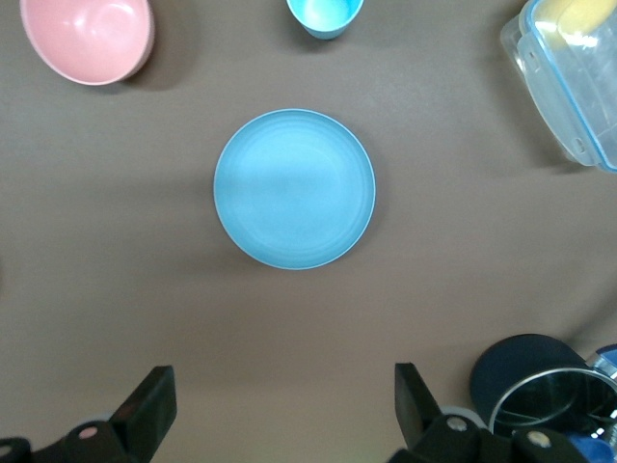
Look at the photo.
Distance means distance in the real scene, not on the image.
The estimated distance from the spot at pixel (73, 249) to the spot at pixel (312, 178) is 349 mm.
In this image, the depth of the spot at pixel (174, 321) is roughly 538 mm.
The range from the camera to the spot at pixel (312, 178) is 477 mm.
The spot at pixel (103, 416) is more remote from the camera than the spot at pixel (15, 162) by 92 mm.
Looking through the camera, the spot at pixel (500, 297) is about 505 mm away.
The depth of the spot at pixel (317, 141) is 464 mm.
